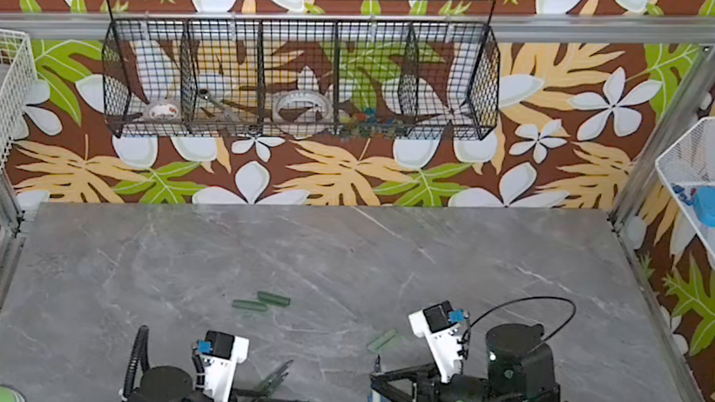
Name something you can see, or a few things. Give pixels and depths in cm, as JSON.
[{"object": "black wire basket", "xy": [191, 70], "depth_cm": 98.5}]
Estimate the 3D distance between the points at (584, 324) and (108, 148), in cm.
88.4
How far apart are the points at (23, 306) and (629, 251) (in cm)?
113.3
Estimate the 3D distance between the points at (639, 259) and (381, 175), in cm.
52.5
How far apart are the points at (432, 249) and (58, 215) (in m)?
0.72
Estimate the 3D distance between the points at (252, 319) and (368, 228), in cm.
30.1
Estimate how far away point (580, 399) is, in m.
0.98
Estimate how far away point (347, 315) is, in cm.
108.9
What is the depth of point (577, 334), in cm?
106.4
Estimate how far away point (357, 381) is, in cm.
100.6
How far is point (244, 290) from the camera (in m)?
1.12
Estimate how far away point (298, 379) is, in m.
1.01
